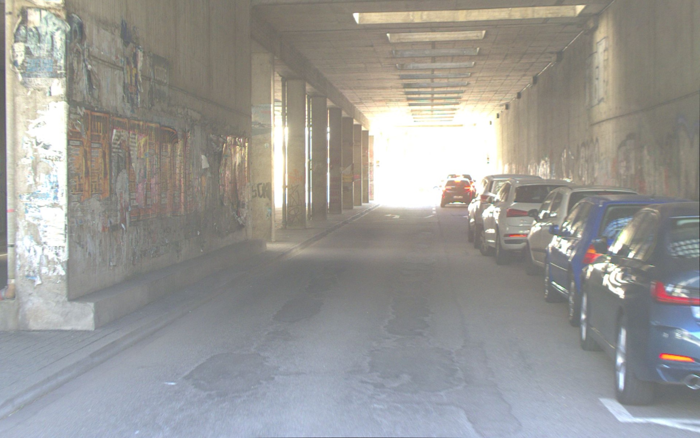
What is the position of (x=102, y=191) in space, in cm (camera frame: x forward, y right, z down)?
(1263, -248, -23)

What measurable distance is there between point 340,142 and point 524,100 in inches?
396

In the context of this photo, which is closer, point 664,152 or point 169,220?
point 169,220

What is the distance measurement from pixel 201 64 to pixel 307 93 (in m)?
16.7

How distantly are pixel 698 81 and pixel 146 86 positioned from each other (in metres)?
8.36

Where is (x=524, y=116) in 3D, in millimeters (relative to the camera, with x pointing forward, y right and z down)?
(54803, 7762, -4284)

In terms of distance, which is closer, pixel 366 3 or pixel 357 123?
pixel 366 3

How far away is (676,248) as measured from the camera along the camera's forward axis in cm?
855

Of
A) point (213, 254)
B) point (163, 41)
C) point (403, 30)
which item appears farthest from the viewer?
point (403, 30)

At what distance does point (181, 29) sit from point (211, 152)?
8.86 ft

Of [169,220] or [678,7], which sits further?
[678,7]

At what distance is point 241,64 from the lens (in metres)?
21.9

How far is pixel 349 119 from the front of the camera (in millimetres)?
48781

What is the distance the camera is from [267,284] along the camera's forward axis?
722 inches

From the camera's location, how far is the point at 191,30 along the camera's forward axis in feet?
56.7

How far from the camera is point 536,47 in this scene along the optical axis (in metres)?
33.3

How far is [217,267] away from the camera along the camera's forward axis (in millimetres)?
17929

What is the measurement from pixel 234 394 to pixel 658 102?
14.0 meters

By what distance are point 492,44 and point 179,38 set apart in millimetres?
17001

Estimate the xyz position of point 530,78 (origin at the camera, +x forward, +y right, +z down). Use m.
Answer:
(43.60, 6.38, -4.71)

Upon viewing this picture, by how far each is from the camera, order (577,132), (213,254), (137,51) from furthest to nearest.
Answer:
(577,132) → (213,254) → (137,51)

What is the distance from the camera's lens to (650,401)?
859cm

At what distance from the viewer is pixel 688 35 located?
747 inches
